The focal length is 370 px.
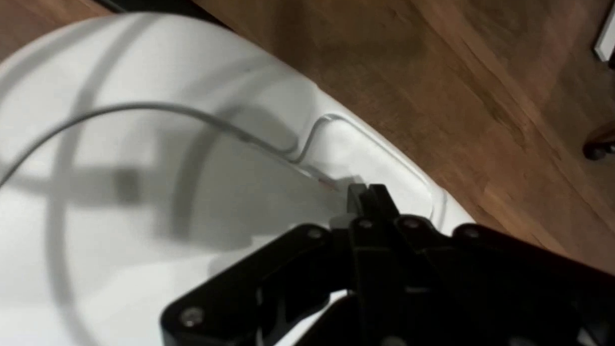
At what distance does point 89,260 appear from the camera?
149mm

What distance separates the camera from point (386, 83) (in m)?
0.92

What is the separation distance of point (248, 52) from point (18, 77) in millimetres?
84

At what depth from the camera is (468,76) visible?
3.447 feet

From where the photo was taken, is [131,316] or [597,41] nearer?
[131,316]

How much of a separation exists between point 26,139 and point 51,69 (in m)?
0.03

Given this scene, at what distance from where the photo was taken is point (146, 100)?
146 mm

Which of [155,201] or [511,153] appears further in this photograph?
[511,153]

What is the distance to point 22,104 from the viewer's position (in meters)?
0.13

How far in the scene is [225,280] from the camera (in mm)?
97

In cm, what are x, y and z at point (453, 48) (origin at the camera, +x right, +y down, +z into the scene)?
(39.9, -34.1, 101.4)

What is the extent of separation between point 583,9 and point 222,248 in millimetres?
1589

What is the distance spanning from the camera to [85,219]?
5.75 inches

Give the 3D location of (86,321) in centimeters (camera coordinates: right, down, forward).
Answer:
(-9.1, 6.1, 15.1)

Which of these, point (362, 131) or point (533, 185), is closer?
point (362, 131)

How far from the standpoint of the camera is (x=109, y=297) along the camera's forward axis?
0.15 meters

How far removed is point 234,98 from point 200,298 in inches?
3.62
